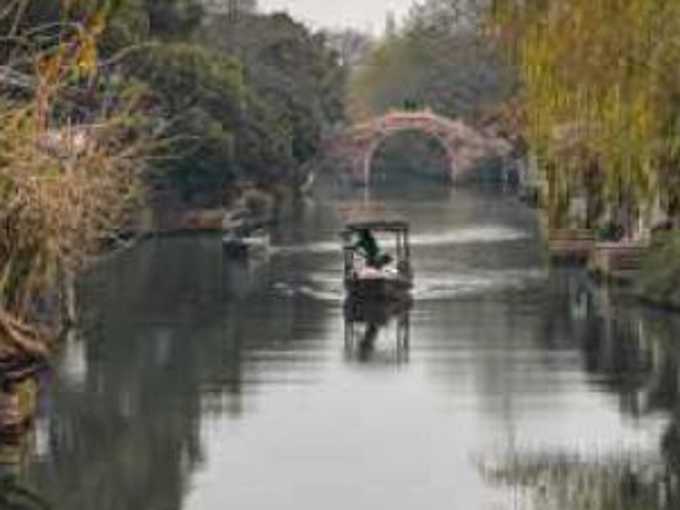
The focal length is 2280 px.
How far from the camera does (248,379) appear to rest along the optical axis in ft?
128

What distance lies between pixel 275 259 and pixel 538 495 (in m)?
46.0

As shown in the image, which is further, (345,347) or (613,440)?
(345,347)

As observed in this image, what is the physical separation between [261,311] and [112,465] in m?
23.5

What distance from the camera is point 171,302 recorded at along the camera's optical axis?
183ft

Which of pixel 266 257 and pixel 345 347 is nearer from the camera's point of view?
pixel 345 347

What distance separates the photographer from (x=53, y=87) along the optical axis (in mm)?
33006

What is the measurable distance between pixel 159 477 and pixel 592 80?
15.8 meters

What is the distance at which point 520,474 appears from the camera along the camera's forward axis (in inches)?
1114

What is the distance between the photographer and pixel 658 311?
51.4m

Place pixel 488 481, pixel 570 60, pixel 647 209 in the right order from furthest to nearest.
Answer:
pixel 647 209 > pixel 570 60 > pixel 488 481

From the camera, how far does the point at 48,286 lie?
121 ft

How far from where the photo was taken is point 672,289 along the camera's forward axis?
2047 inches

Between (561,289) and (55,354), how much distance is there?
778 inches

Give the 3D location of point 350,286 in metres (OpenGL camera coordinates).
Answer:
(0.24, -0.74, -53.52)

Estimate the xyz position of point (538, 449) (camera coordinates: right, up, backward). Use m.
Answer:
(2.64, -2.59, -30.21)

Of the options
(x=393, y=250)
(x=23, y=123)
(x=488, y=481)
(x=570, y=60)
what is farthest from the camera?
(x=393, y=250)

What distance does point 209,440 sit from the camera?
31532 mm

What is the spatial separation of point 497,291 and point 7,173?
27511 mm

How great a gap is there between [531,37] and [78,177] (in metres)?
12.5

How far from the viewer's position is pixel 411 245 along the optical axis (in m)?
78.8

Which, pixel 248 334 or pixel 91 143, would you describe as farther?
pixel 248 334

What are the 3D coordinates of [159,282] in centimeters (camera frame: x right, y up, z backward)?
(-492, -75, -6264)
